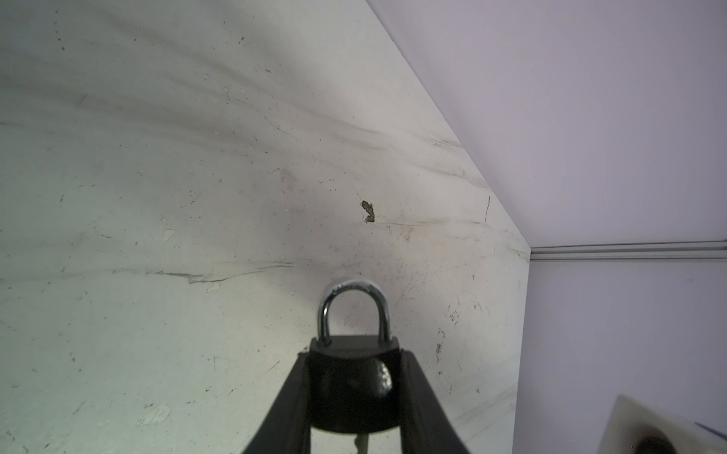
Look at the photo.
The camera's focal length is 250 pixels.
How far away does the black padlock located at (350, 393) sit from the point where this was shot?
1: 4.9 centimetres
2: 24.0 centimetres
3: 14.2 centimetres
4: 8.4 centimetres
4
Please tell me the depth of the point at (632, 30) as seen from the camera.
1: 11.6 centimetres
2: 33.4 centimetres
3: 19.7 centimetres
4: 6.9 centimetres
2
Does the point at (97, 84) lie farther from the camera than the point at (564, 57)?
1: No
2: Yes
1
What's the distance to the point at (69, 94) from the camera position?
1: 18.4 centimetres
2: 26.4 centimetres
1
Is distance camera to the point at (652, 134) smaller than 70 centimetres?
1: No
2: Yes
2
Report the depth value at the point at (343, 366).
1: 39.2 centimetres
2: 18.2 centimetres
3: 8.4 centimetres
3
